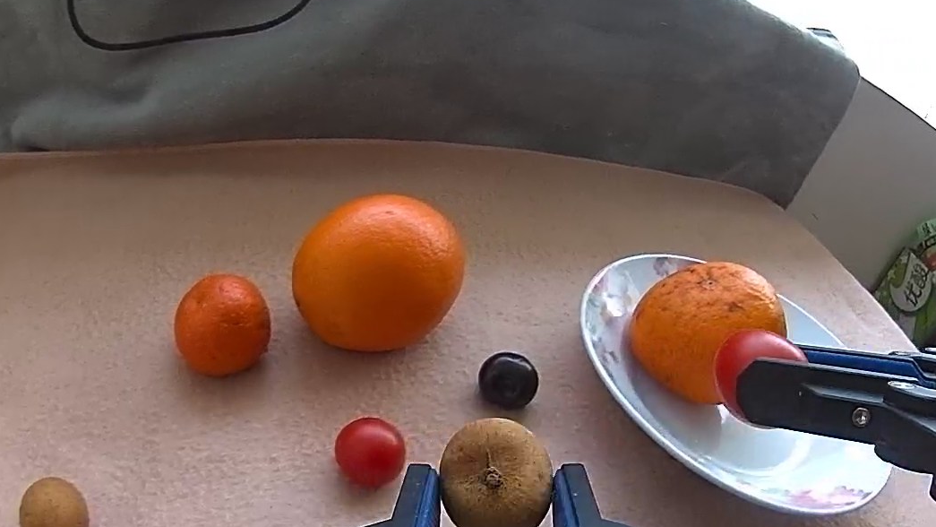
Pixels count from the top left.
Operator: If a horizontal line swept down the image from its top edge, which would it touch first, the cherry tomato near 370,448 or the large orange near 380,266?
Robot: the large orange
Operator: If a label said the large orange near 380,266 is shorter than the small brown fruit near 494,469, would the label be inaccurate?
Robot: yes
Operator: Starting at the camera, which would the arm touch after the longer straight move, the large orange near 380,266 or the small brown fruit near 494,469?
Robot: the large orange
Operator: Sliding the floral white plate near 793,472 straight sideways out of the frame, which way is the longer trip, left or right?
Robot: left
Operator: If the robot must push one through a tight opening, which is the riskier choice, the small brown fruit near 494,469 or the large orange near 380,266?
Robot: the large orange
Operator: If the camera's view of one object were obstructed by the other after lining them up, which would be getting obstructed, the small brown fruit near 494,469 or the large orange near 380,266?
Robot: the large orange
